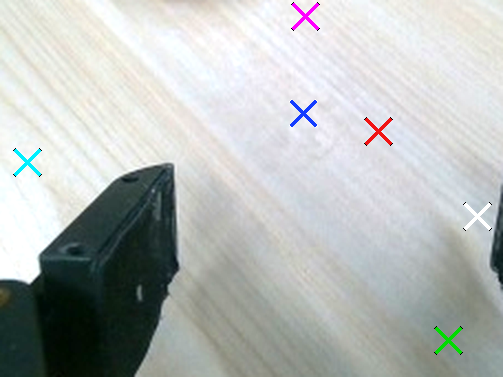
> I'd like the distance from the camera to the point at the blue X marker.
The distance between the lens and the point at the blue X marker is 12.7cm.
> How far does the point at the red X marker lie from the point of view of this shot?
Along the camera's viewing axis, the point at the red X marker is 12.3cm out.
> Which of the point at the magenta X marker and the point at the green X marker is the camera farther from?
Comparing the point at the green X marker and the point at the magenta X marker, the more distant object is the point at the magenta X marker.
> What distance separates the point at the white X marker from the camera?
Along the camera's viewing axis, the point at the white X marker is 11.4cm out.
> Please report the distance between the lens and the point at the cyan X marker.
The point at the cyan X marker appears at a camera distance of 13.0cm.
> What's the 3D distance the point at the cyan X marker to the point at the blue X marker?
The point at the blue X marker lies at a distance from the point at the cyan X marker of about 7.4cm.
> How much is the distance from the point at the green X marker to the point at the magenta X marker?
The direct distance between the point at the green X marker and the point at the magenta X marker works out to 9.5cm.
